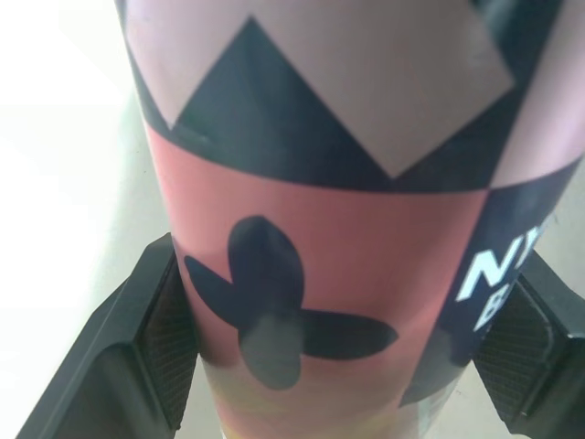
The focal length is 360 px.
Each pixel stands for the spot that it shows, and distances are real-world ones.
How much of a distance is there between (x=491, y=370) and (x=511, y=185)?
4.0 centimetres

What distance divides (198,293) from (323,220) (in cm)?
2.4

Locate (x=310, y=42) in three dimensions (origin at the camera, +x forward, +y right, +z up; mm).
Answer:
(41, 2, 20)

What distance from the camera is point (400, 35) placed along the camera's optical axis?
3.9 centimetres

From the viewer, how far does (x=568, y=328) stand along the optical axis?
5.5cm

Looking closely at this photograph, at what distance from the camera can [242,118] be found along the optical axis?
0.048 meters

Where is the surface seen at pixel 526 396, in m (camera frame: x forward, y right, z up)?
(0.061, 0.040, -0.031)

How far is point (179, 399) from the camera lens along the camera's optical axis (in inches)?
2.64

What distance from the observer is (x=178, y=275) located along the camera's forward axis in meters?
0.066

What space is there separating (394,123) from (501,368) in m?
0.053

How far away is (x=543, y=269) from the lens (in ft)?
0.211

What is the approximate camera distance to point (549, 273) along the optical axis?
2.49 inches

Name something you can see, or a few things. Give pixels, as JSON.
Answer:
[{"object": "tube", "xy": [346, 182]}]

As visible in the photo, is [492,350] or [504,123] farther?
[492,350]

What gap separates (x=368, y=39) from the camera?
0.040 meters

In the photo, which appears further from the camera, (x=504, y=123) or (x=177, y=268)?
(x=177, y=268)
